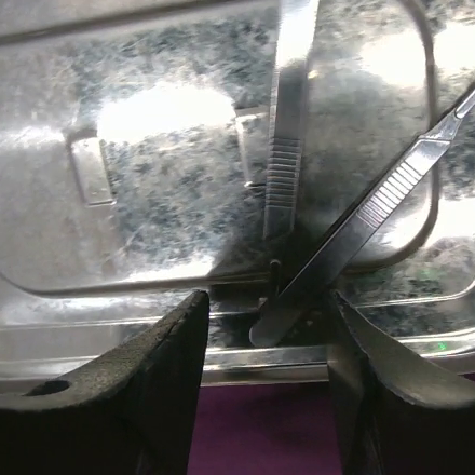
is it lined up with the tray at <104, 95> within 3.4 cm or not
no
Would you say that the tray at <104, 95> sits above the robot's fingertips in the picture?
yes
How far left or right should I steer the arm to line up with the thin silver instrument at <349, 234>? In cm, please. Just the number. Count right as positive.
+2.8
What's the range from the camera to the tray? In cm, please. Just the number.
13.7
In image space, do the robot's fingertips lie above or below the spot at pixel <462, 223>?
below
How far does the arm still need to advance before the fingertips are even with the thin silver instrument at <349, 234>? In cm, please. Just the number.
1.0
